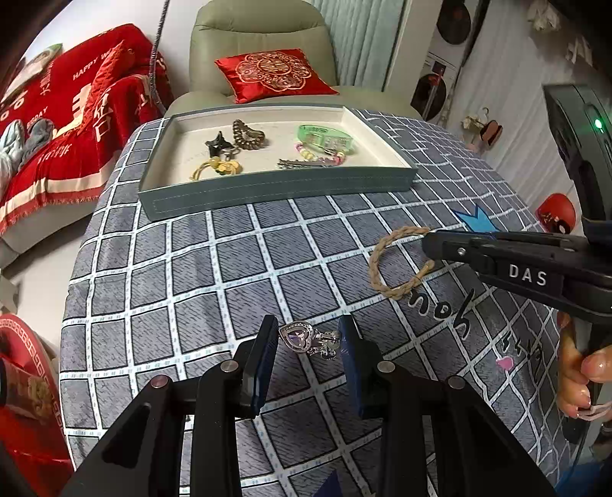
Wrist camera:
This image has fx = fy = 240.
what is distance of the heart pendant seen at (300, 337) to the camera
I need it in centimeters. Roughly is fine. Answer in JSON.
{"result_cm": 14}
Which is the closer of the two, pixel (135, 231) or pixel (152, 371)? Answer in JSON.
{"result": "pixel (152, 371)"}
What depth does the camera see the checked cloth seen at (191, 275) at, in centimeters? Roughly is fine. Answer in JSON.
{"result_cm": 16}
